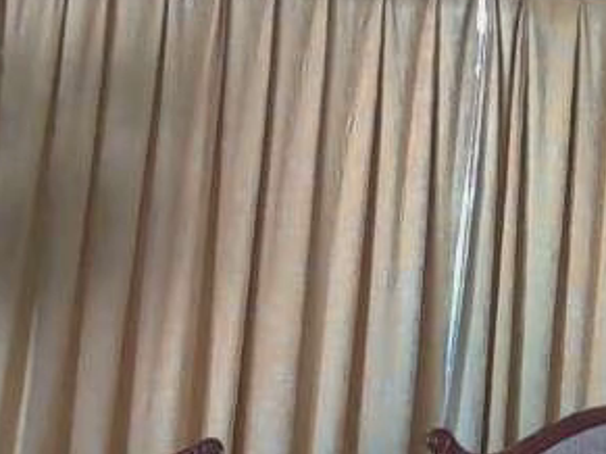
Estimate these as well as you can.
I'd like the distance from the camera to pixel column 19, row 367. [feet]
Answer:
8.1 feet
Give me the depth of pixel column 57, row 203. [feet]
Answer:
8.4 feet
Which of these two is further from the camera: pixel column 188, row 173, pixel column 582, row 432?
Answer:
pixel column 188, row 173
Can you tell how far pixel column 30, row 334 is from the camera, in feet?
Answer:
8.1 feet
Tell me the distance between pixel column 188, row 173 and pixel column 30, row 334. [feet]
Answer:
2.3 feet
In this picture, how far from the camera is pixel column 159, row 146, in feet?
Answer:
8.6 feet
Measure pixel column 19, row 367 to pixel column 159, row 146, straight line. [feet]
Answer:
2.7 feet
